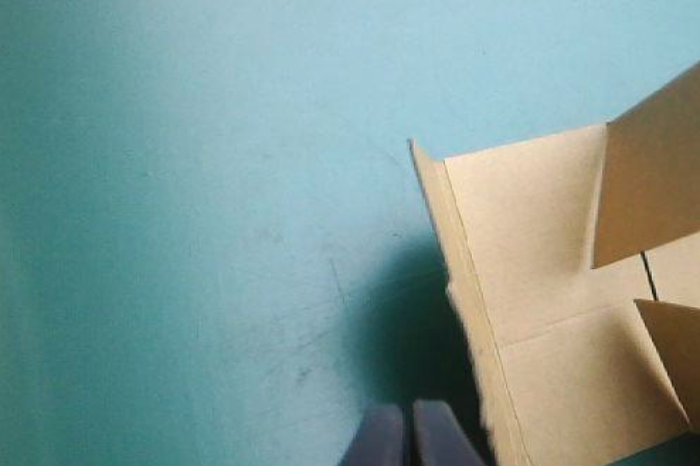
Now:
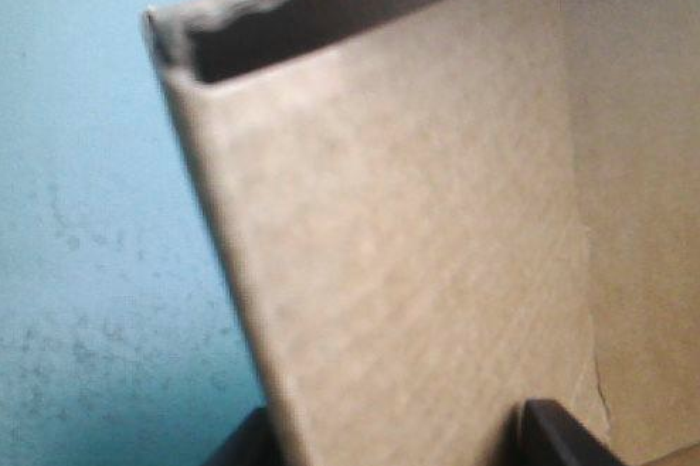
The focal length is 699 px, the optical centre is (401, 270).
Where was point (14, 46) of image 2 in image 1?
[482, 53]
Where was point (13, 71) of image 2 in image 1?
[490, 71]
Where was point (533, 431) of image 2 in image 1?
on the gripper
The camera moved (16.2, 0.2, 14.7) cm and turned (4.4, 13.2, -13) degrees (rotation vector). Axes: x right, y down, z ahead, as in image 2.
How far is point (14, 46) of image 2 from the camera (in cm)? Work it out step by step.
Match in image 1: (482, 53)
Lens distortion: small
Corrected for the turn = (482, 53) rotated by (-4.4, -13.2, 13) degrees = (361, 117)
Disparity in x = 361 - 14 = 347 px
Pixels from centre = 361 - 401 = -40 px
Depth = (focal length · move right - pixels from centre · move ahead) / disparity = (699 · 16.2 - (-40) · 14.7) / 347 = (11323.8 - (-588)) / 347 = 11911.8 / 347 = 34.3 cm
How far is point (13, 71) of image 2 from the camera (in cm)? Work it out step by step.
Match in image 1: (490, 71)
Lens distortion: small
Corrected for the turn = (490, 71) rotated by (-4.4, -13.2, 13) degrees = (365, 136)
Disparity in x = 365 - 13 = 352 px
Pixels from centre = 365 - 401 = -36 px
Depth = (focal length · move right - pixels from centre · move ahead) / disparity = (699 · 16.2 - (-36) · 14.7) / 352 = (11323.8 - (-529.2)) / 352 = 11853 / 352 = 33.7 cm
